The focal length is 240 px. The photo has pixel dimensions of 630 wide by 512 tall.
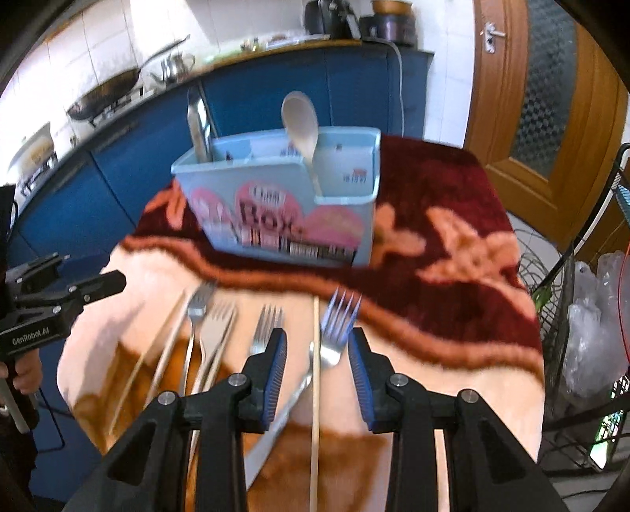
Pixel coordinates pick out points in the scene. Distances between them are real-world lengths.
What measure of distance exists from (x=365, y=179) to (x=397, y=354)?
0.16 metres

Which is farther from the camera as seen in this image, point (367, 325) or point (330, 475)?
point (367, 325)

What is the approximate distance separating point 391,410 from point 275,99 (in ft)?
2.92

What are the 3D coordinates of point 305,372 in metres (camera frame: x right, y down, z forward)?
(-0.008, 0.076, 0.173)

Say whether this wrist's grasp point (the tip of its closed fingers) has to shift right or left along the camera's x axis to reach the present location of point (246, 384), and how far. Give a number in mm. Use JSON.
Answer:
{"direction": "left", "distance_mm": 25}

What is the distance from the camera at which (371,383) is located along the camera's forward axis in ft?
0.26

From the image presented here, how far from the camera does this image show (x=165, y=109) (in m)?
0.47

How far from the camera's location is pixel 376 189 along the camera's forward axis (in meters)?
0.18

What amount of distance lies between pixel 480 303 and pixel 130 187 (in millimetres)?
856

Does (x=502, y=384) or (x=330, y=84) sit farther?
(x=330, y=84)

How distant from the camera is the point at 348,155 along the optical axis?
19.6 cm

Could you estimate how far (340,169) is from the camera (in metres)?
0.21

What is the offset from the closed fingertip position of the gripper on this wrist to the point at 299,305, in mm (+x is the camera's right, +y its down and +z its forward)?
(-15, -9, 78)

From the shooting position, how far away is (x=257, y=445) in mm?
140

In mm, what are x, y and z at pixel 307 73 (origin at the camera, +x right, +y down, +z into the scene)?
(-29, -719, 648)

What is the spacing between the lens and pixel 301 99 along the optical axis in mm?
161

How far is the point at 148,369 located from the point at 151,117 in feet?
2.21

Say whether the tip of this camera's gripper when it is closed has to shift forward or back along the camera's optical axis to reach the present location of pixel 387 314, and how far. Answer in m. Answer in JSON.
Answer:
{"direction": "forward", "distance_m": 0.063}

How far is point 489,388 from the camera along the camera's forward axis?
0.14m

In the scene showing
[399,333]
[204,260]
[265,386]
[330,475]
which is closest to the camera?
[265,386]

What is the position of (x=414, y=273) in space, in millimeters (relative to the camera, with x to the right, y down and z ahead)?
(92, 0, 213)

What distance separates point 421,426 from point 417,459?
1.2 cm

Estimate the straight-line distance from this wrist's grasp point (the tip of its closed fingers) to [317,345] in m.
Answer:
0.06

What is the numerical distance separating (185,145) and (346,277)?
2.270 ft

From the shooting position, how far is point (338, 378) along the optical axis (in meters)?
0.17

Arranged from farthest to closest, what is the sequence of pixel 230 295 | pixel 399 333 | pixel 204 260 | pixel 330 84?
pixel 330 84 > pixel 204 260 > pixel 230 295 > pixel 399 333

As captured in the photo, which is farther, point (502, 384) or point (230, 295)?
point (230, 295)
